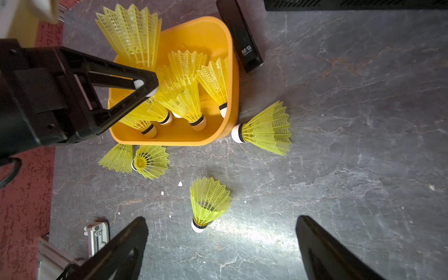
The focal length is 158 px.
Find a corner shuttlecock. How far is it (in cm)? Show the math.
Location: (264, 128)
Edges: (255, 116), (277, 154)
Apparent size = √((277 - 255)² + (154 - 116)²) = 44 px
Actual size ≈ 5.2 cm
Distance = focal length · actual size / apparent size = 158 · 5.2 / 44 = 18.7 cm
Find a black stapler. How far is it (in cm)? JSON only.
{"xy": [242, 41], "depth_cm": 21.8}
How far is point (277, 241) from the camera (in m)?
0.223
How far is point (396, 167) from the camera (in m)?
0.175
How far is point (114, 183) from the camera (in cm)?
37.8
